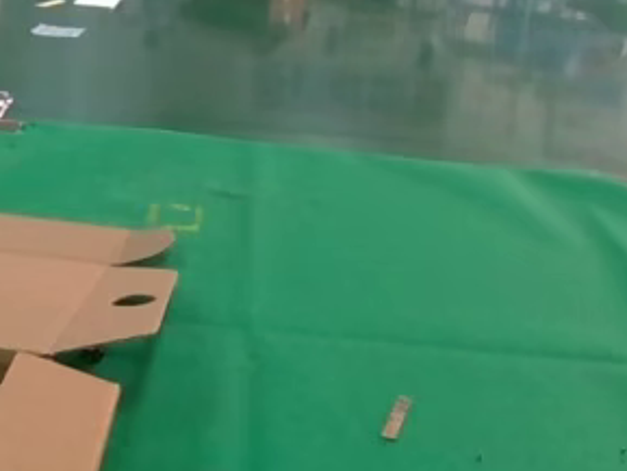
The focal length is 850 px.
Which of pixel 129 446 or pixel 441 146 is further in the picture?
pixel 441 146

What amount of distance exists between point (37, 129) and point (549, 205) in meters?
0.431

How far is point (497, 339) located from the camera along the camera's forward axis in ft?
1.760

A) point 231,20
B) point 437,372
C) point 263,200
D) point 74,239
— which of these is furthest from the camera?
point 231,20

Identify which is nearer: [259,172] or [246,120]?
[259,172]

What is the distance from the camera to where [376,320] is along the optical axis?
54.0 cm

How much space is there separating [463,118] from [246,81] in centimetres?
73.9

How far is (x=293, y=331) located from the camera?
1.706 ft

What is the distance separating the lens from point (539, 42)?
355.1cm

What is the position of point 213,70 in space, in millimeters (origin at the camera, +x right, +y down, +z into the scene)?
(-354, -586, 2975)

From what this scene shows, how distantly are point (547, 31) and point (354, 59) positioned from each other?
39.59 inches

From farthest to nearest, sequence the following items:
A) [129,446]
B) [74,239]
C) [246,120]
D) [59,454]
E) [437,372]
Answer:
1. [246,120]
2. [74,239]
3. [437,372]
4. [129,446]
5. [59,454]

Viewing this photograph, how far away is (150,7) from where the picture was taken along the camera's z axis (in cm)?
346.0

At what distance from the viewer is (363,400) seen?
47.5 cm

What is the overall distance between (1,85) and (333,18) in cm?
152.2

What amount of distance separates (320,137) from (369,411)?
7.109ft

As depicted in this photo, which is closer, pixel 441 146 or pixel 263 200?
pixel 263 200

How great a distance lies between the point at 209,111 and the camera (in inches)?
105.95

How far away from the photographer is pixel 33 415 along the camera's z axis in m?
0.351

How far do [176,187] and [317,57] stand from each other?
2.610 meters

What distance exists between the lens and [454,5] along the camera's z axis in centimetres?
390.1

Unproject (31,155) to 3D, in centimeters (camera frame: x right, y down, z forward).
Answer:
(-23.4, -6.6, 68.2)

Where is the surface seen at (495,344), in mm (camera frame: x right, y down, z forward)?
(106, 63, 532)
